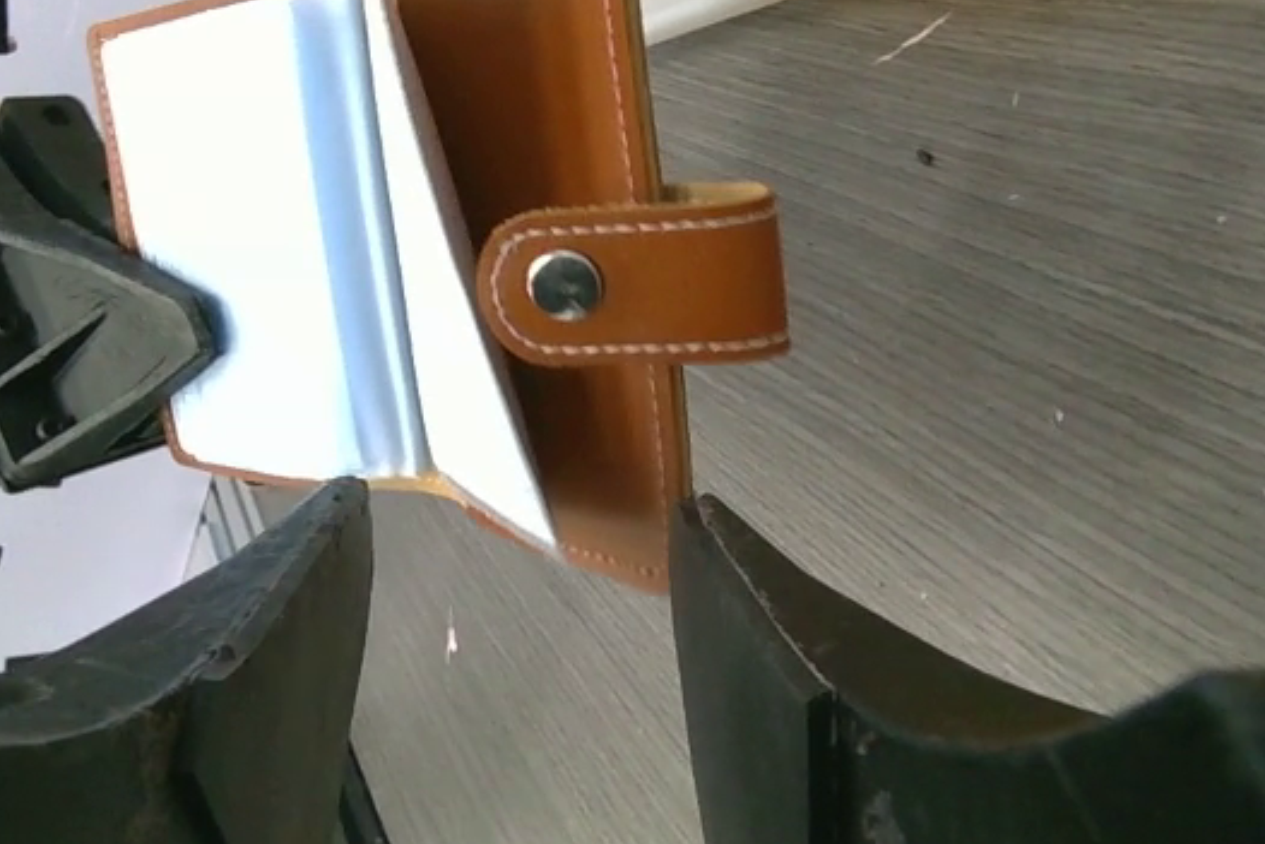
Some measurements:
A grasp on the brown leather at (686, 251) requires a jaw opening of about 1.9 cm.
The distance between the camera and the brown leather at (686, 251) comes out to 12.9 cm.
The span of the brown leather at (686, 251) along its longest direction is 3.9 cm.
